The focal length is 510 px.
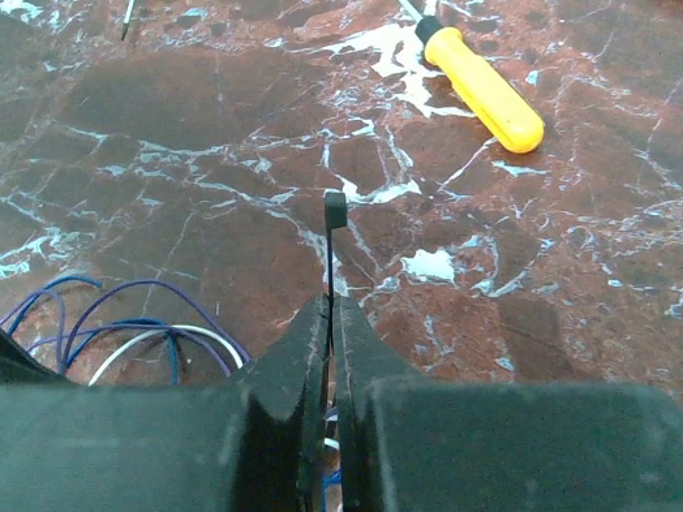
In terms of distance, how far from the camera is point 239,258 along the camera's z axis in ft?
0.73

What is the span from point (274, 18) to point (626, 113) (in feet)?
0.65

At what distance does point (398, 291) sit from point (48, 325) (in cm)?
15.6

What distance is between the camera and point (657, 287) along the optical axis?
0.585ft

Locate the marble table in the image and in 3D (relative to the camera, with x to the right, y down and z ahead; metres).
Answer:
(176, 97), at (-0.092, -0.089, 0.282)

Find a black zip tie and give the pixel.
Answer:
(335, 210)

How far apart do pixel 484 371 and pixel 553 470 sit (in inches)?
6.06

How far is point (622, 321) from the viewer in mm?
175

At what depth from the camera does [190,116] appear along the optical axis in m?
0.27

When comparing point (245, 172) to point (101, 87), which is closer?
point (245, 172)

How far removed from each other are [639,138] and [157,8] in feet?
0.97

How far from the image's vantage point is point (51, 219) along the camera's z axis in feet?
0.84

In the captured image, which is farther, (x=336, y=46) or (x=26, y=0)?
(x=26, y=0)

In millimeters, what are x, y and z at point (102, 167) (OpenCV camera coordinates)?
(-127, -47, 267)

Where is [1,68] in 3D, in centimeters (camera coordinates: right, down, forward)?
(-22.9, -12.7, 33.6)

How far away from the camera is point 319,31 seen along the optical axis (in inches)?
11.08

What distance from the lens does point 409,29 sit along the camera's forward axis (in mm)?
267

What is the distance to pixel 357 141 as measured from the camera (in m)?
0.24

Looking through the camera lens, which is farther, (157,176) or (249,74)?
(249,74)
